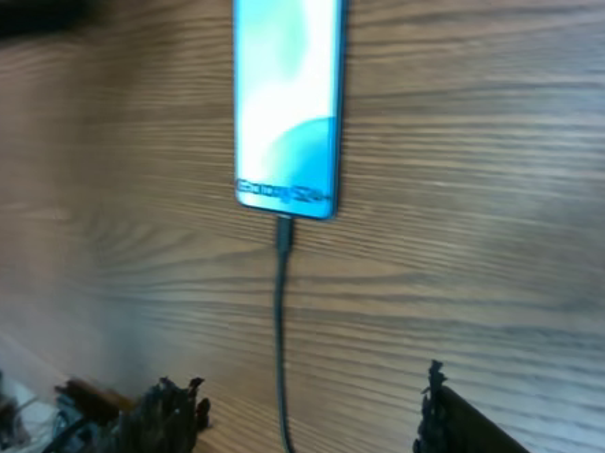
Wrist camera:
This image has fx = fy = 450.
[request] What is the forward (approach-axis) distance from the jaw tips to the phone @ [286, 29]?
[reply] Looks like 197 millimeters.
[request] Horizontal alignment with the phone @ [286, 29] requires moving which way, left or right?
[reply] For the phone @ [286, 29], it's left.
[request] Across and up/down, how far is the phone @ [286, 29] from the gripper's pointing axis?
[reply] Move the gripper 15 millimeters to the left and 78 millimeters up.
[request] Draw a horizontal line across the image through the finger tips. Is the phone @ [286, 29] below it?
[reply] No.
